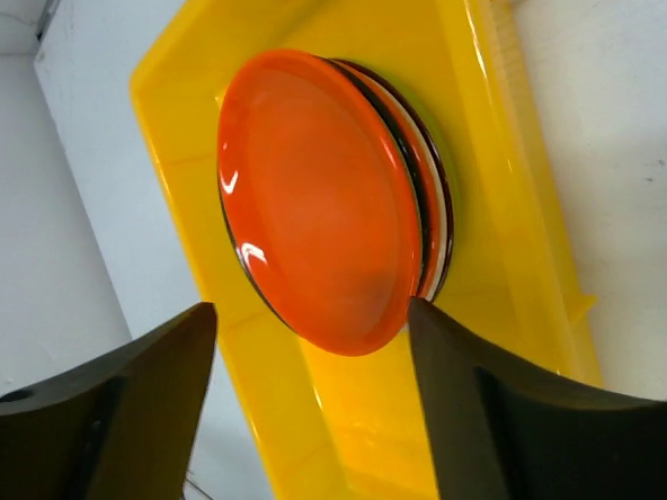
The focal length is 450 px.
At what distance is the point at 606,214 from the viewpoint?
174 millimetres

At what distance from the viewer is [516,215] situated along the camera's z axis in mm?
138

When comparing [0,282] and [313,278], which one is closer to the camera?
[313,278]

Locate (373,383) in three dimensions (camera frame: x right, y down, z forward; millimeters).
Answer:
(27, 92, 305)

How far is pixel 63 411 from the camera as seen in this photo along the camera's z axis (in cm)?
6.3

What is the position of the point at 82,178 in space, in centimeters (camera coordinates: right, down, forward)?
(-36.1, -10.3, 63.2)

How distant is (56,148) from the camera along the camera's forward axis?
69.5 centimetres

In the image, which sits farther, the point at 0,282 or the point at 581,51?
the point at 0,282

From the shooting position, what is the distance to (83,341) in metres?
0.700

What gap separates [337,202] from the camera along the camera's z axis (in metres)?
0.212

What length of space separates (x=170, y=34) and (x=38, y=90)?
593mm

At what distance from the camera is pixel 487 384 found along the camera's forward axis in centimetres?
7.8

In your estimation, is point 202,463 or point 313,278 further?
point 202,463

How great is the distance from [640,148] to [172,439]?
0.179 metres

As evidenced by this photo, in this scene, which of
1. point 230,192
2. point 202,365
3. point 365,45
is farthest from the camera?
point 230,192

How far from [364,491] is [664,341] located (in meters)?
0.259

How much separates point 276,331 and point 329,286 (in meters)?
0.121

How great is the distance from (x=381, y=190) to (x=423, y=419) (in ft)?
0.542

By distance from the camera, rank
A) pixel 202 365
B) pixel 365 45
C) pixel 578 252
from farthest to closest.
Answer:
pixel 365 45 > pixel 578 252 > pixel 202 365

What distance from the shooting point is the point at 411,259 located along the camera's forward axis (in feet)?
0.594

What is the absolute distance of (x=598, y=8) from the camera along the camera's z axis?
0.512 ft

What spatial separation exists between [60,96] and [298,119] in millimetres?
539

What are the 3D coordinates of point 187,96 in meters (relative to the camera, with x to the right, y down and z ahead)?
(-0.100, -0.105, 0.302)
